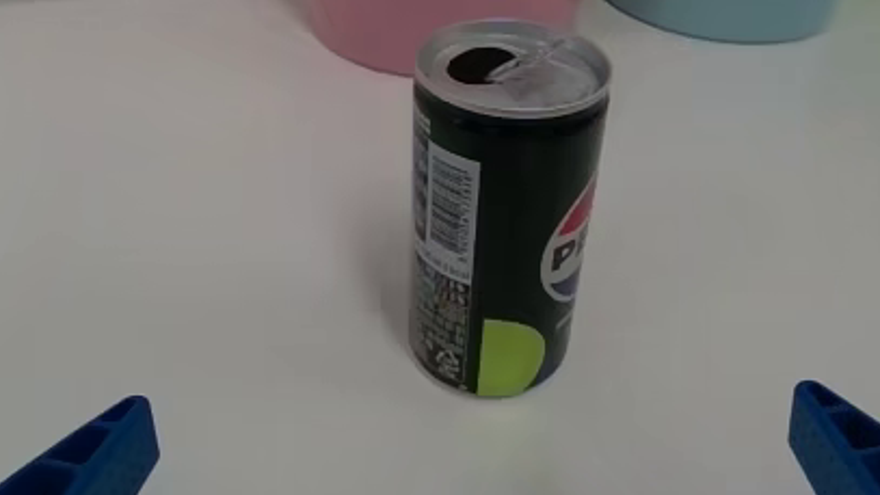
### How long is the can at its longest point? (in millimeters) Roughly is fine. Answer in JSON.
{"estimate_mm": 114}

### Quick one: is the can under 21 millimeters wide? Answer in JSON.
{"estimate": false}

